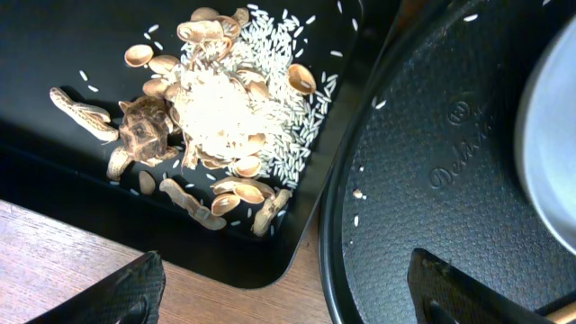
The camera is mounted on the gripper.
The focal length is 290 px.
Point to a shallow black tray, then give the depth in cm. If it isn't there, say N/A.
x=73, y=36, 18.2 centimetres
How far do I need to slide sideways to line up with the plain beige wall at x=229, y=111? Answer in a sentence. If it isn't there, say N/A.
N/A
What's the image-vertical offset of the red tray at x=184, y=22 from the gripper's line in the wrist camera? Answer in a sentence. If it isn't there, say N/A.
N/A
